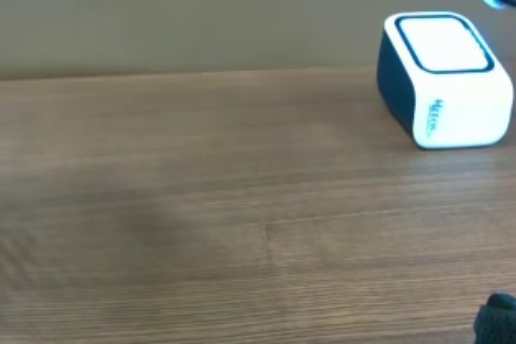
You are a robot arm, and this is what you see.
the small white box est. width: 116 millimeters.
